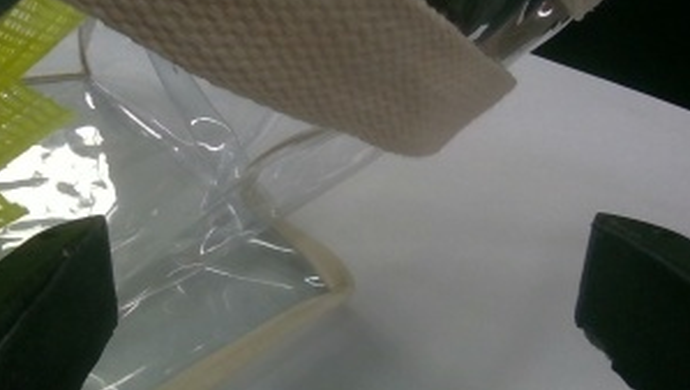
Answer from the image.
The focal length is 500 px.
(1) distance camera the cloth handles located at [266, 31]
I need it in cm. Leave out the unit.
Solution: 6.5
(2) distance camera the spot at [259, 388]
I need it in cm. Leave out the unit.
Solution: 15.9
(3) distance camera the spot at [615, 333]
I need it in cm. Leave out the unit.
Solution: 9.1
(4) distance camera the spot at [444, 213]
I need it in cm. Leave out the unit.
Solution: 27.8
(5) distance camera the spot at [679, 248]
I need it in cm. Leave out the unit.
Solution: 8.5
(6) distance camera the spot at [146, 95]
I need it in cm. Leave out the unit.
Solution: 30.4
